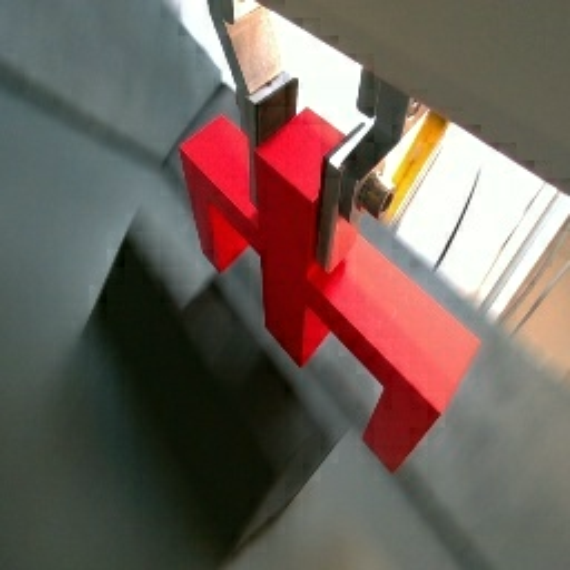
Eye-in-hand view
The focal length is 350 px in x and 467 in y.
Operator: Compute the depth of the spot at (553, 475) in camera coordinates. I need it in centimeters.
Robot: 33 cm or so.
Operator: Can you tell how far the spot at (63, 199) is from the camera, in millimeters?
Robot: 264 mm, roughly.
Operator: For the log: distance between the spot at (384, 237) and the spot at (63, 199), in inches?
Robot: Close to 14 in.
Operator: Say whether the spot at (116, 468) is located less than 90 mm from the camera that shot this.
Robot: No
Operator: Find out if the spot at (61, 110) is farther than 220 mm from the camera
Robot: Yes
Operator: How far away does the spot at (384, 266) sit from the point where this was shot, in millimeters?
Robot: 151 mm or so.
